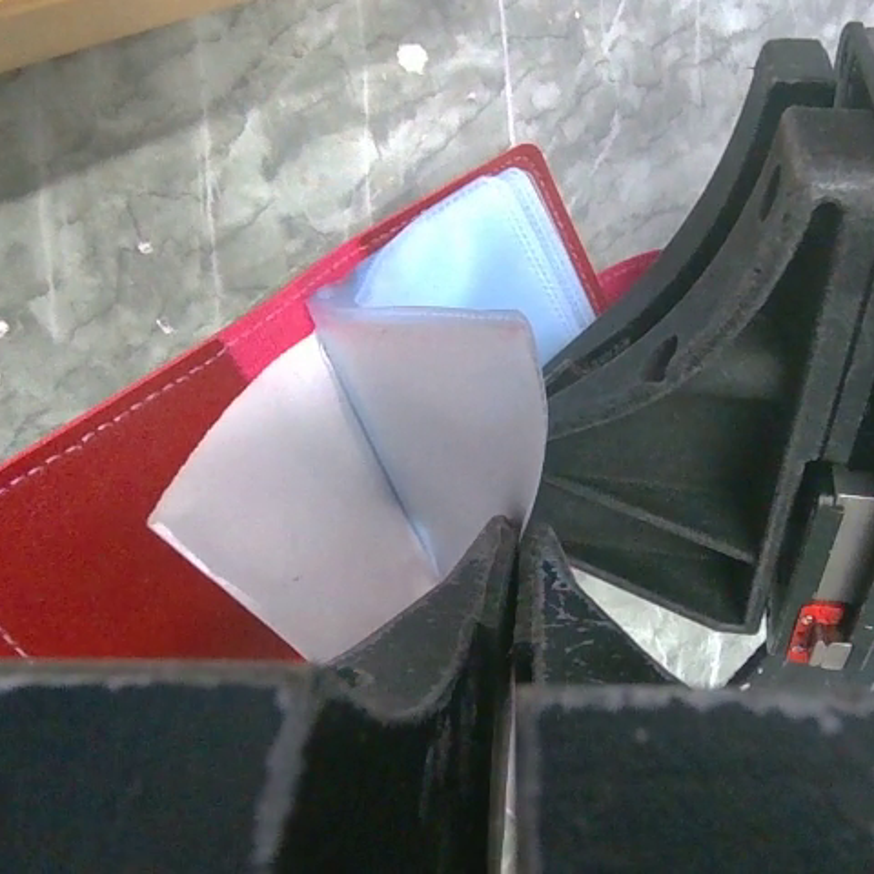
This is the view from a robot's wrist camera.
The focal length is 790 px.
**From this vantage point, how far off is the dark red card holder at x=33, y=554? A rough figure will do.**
14cm.

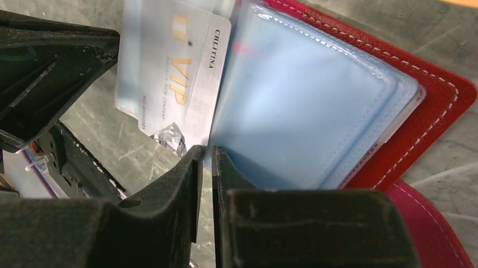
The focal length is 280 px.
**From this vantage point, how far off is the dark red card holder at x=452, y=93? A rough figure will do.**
8cm.

